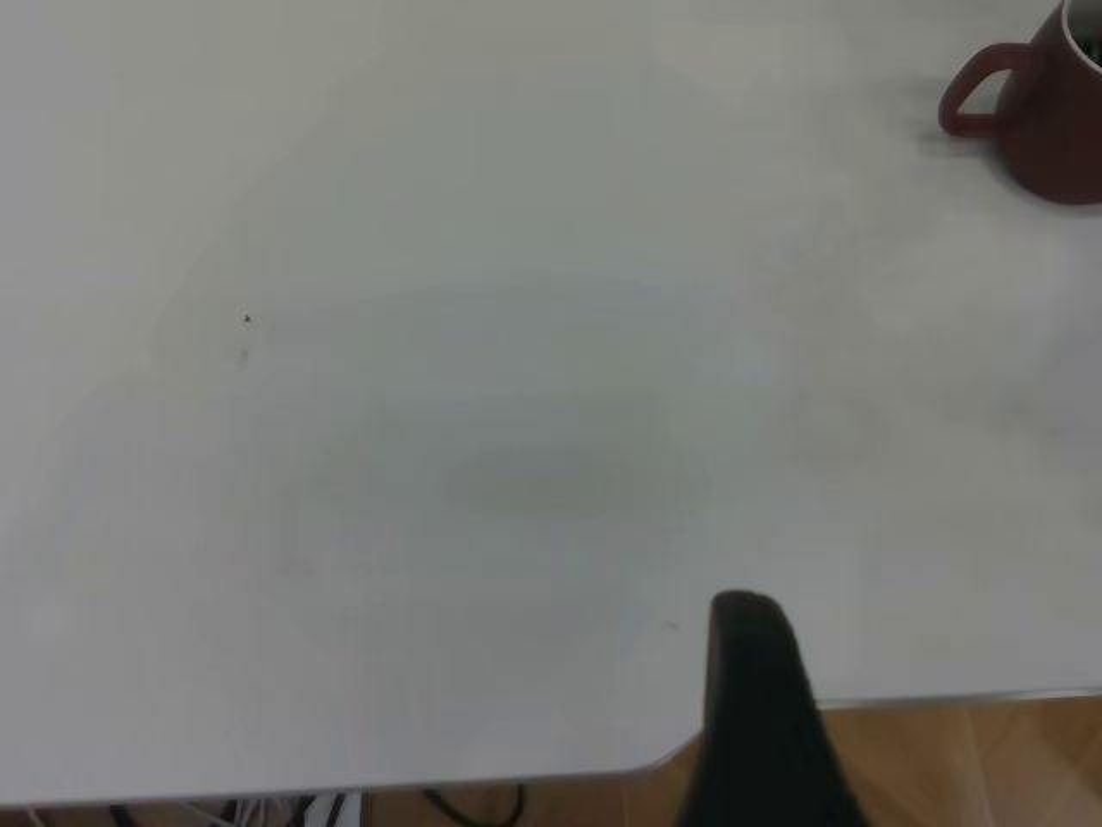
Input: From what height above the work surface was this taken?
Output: 46.3 cm.
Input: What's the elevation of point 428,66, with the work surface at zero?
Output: 0.0 cm.
